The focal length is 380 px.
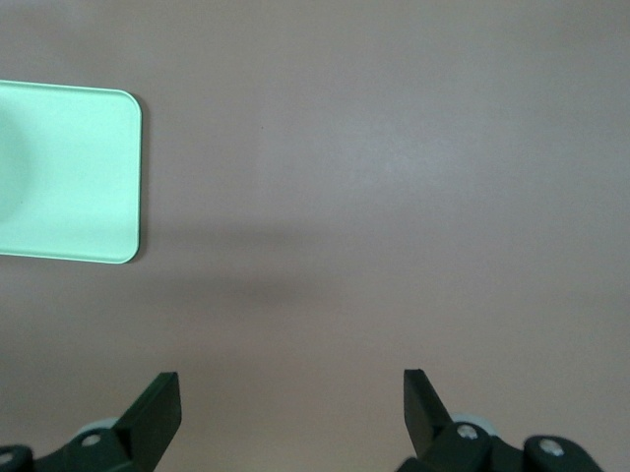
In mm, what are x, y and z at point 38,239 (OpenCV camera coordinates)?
(-449, 3, 608)

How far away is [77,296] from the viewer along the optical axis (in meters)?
0.621

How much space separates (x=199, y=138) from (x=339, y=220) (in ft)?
0.813

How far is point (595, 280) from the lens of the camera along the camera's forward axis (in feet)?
1.940

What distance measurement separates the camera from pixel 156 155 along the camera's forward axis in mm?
584

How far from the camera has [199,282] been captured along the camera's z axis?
0.611 metres

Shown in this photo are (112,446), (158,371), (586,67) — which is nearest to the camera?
(112,446)

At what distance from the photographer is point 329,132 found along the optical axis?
1.875ft

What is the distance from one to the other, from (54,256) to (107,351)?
179 mm

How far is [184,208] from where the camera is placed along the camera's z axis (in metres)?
0.595

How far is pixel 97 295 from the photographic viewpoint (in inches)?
24.39

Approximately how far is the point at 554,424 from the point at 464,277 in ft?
0.981

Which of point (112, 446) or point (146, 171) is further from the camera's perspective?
point (146, 171)

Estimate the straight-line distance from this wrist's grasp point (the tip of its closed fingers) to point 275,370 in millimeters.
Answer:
495

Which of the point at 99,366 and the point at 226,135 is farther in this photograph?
the point at 99,366

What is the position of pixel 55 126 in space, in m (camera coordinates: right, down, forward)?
(-0.403, -0.171, 0.580)

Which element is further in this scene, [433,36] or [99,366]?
[99,366]

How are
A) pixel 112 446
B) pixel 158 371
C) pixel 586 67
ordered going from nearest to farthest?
pixel 112 446 → pixel 586 67 → pixel 158 371

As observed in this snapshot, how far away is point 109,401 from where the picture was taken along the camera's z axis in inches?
25.43

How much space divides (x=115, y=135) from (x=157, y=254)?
193 mm

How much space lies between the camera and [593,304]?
59.7 centimetres

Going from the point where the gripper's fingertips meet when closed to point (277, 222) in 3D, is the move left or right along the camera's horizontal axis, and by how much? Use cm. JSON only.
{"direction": "left", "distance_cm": 5.2}

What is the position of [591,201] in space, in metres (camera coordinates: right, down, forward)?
(0.416, -0.056, 0.574)

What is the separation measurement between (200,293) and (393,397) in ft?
1.183

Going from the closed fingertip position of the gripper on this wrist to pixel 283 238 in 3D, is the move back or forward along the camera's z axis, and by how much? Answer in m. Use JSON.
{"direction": "forward", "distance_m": 0.433}

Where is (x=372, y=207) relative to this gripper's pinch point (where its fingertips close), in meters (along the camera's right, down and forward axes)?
(0.095, -0.105, 0.422)

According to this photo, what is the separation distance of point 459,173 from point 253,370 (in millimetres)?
454
